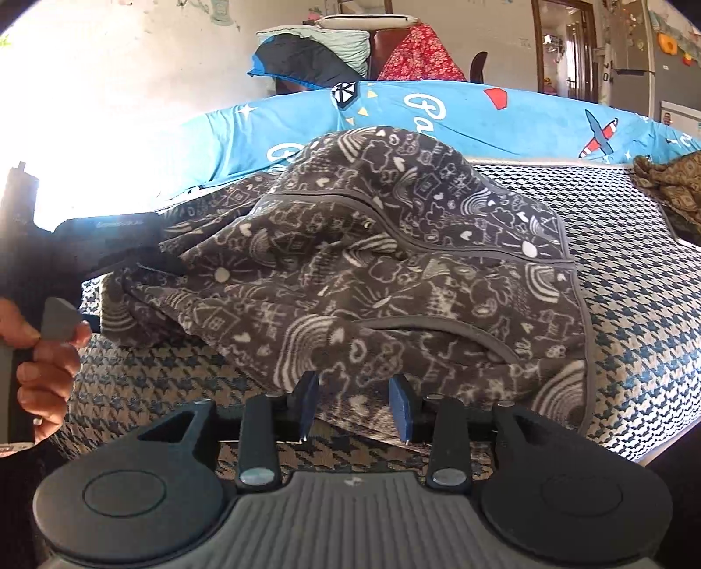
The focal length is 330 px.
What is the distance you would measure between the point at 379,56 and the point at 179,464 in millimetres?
1596

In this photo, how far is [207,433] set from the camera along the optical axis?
7.4cm

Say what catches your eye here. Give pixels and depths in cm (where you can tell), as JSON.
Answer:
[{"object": "brown patterned cloth", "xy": [670, 184]}, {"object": "red floral cloth", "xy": [421, 55], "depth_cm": 106.3}]

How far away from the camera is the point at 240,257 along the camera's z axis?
0.960 feet

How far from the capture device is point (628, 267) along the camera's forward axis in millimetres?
272

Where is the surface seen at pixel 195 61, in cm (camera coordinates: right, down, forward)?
(-66.6, -103.1, 98.4)

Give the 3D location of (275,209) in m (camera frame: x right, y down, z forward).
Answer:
(-0.070, -0.087, 0.288)

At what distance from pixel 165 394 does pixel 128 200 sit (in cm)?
62.8

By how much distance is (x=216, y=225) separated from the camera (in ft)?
1.105

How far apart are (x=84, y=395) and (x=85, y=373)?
2.8 cm

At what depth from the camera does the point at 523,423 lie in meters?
0.075

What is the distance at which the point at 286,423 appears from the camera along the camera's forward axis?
0.085 metres

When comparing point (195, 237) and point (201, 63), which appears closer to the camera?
point (195, 237)

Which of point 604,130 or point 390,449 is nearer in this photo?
point 390,449

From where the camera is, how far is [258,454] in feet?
0.208

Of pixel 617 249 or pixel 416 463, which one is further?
pixel 617 249

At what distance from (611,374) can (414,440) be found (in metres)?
0.207

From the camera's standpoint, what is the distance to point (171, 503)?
0.043m
